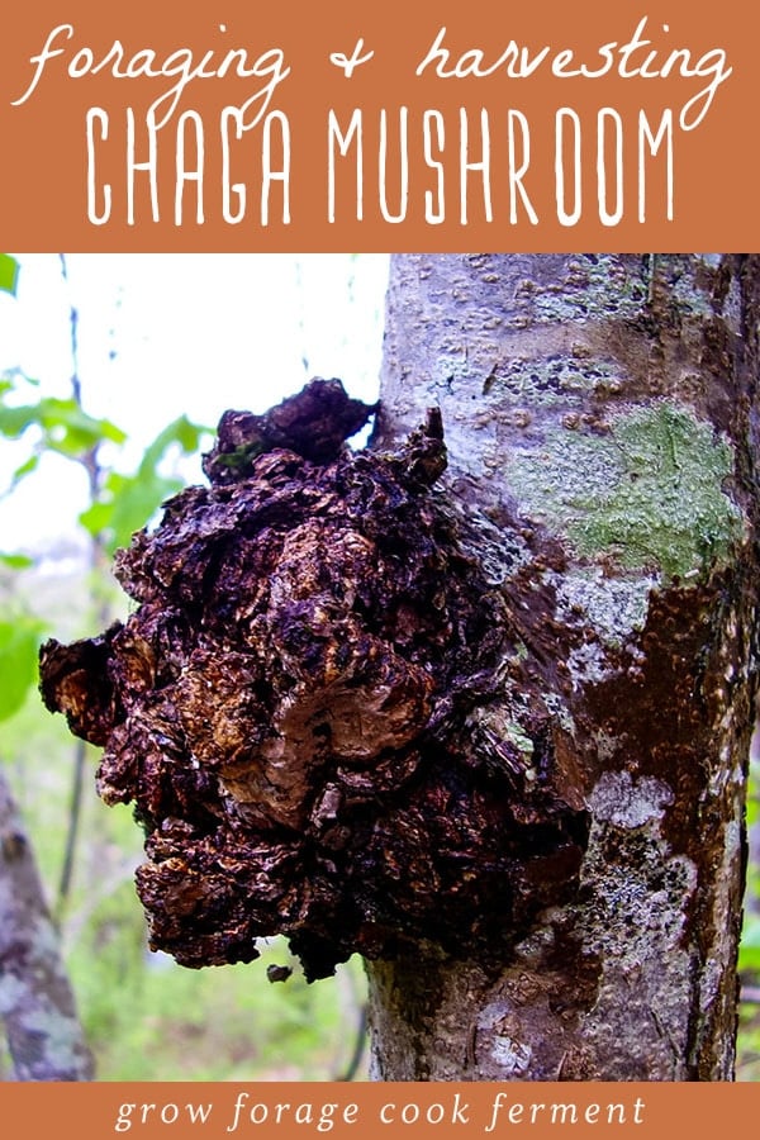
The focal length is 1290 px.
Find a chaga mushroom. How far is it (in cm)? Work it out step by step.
Position in the image: (319, 709)
Edges: (233, 416), (390, 953)
Apparent size = √((390 - 233)² + (953 - 416)²) = 559 px
Actual size ≈ 25.0 cm
Depth = focal length · actual size / apparent size = 1290 · 25.0 / 559 = 57.7 cm
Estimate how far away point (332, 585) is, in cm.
56.7
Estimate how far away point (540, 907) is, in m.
0.566
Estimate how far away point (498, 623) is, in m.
0.581
